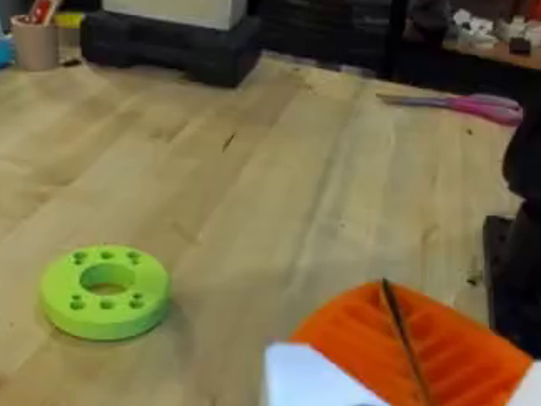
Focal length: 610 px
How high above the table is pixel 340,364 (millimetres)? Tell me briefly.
It's 205 millimetres up.
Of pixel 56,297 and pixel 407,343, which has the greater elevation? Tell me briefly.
It's pixel 407,343.
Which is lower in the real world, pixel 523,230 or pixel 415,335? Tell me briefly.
It's pixel 523,230.
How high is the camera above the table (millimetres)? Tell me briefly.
It's 278 millimetres up.
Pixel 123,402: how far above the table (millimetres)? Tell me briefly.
Its height is 0 millimetres.
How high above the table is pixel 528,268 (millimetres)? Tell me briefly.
Its height is 34 millimetres.
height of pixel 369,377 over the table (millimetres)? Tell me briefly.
Its height is 206 millimetres.
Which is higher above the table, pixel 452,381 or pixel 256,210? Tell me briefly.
It's pixel 452,381.
